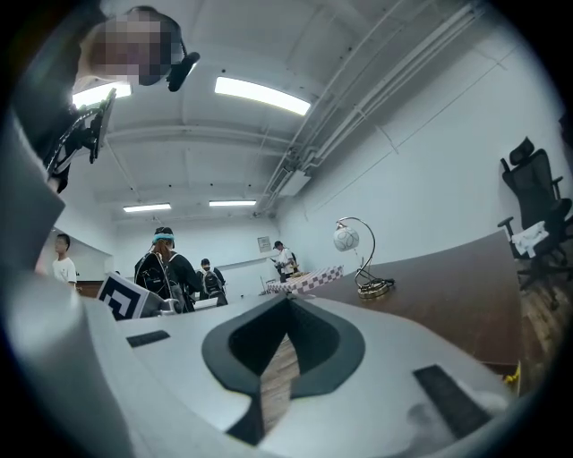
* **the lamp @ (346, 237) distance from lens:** 0.57 m.
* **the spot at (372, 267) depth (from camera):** 1.03 m.
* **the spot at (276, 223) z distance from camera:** 5.11 m.
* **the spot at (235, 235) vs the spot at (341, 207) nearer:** The spot at (341, 207).
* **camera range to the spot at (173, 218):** 3.34 m.
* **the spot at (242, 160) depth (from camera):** 2.73 m.
